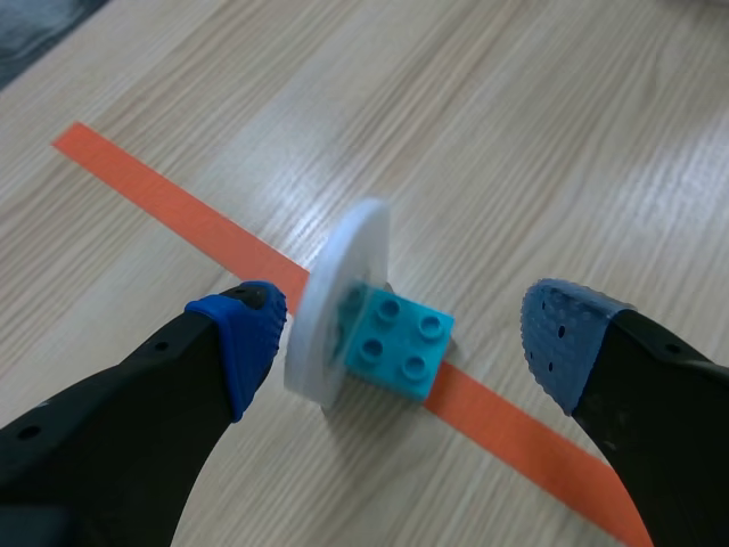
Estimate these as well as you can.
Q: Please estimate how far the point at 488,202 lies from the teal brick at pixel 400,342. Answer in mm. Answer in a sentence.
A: They're about 84 millimeters apart.
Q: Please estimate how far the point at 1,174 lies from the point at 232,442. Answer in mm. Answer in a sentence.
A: They're about 213 millimeters apart.
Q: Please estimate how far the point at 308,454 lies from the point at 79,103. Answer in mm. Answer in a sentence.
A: They're about 249 millimeters apart.
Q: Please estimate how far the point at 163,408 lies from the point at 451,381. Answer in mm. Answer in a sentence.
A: They're about 123 millimeters apart.
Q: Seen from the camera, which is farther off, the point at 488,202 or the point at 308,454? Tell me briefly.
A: The point at 488,202.
